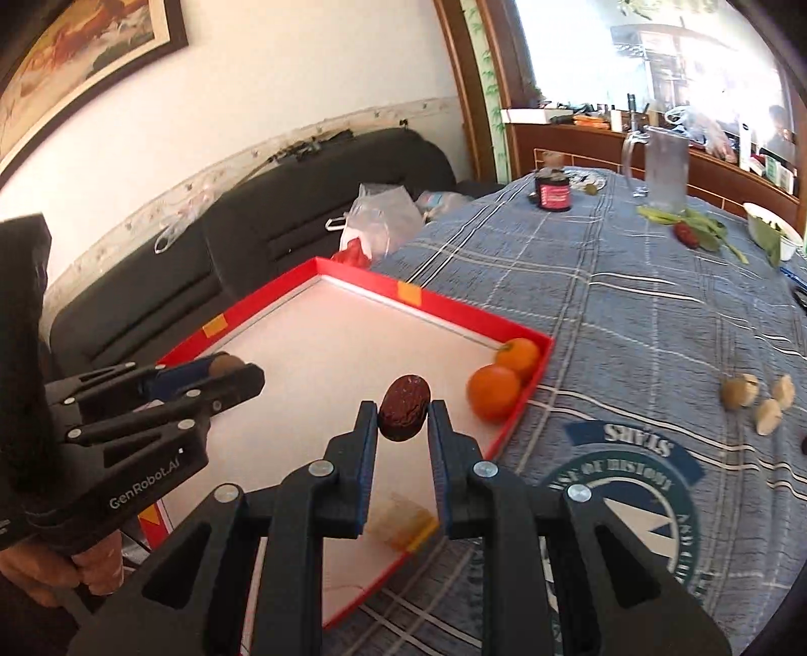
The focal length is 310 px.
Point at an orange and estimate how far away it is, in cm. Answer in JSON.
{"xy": [494, 388], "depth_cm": 16.0}
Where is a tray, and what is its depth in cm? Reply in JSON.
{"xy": [332, 333], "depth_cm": 25.8}
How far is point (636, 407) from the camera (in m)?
0.15
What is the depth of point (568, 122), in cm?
80.1
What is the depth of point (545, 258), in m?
0.30
